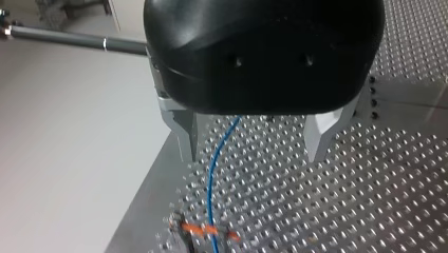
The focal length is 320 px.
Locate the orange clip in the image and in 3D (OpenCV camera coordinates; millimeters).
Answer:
(204, 231), at (-13, 54, 181)

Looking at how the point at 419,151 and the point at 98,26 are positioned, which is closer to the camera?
the point at 419,151

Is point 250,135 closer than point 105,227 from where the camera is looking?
Yes

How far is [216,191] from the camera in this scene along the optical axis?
38.8cm

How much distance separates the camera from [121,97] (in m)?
1.636

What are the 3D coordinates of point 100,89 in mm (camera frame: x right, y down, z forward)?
(-661, -242, 1679)

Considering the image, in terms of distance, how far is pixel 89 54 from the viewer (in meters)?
1.907

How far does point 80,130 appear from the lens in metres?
1.483

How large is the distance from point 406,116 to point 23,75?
76.32 inches

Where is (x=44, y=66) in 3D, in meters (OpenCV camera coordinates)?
(-1.040, -0.397, 1.834)

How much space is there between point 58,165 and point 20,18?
144.8 cm

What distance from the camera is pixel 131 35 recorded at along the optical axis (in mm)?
2024

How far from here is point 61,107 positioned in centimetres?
159.6

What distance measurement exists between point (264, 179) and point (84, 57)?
1.806m

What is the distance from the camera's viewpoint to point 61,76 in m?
1.766

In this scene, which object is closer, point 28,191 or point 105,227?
point 105,227

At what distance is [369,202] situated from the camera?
37.8 centimetres

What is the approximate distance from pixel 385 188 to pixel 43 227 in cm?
115.6
